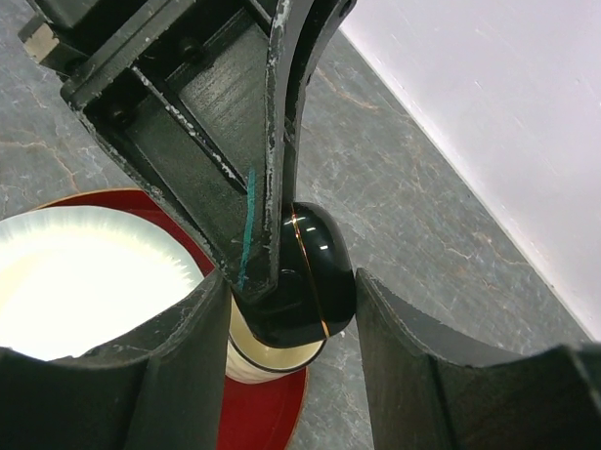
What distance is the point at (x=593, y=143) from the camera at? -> 50.1 cm
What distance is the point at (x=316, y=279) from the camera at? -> 13.4 cm
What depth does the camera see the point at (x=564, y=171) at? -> 53.8 cm
